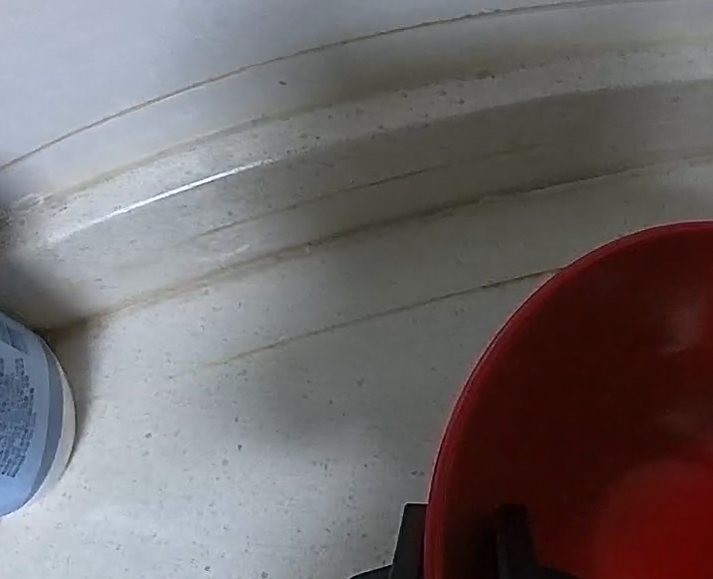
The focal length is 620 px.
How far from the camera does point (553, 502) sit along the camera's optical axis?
0.121 m

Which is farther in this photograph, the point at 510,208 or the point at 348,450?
the point at 510,208

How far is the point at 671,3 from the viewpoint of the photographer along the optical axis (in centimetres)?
13.3

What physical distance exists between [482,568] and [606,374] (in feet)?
0.162

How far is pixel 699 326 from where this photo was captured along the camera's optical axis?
117 millimetres

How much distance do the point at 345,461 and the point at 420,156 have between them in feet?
0.269

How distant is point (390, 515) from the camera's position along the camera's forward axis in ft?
0.482

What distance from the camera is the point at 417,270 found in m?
0.174

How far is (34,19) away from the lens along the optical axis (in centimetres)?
10.4

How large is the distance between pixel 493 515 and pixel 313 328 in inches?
3.22

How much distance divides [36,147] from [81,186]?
18mm

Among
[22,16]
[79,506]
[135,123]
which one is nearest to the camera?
[22,16]

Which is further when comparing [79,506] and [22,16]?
[79,506]

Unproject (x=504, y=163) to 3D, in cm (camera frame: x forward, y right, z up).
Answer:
(16.7, 4.0, 3.6)

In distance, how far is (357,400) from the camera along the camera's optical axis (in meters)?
0.161

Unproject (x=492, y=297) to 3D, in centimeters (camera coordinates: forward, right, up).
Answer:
(16.8, 3.8, -0.2)

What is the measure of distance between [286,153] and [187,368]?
0.068 m

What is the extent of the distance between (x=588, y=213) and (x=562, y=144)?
0.025 metres

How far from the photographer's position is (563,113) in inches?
5.98

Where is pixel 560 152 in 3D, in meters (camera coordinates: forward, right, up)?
(0.167, 0.057, 0.041)

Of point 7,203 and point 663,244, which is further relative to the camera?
point 7,203

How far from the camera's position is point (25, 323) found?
0.572ft

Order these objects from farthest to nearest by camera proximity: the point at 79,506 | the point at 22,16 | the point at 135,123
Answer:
the point at 79,506 → the point at 135,123 → the point at 22,16
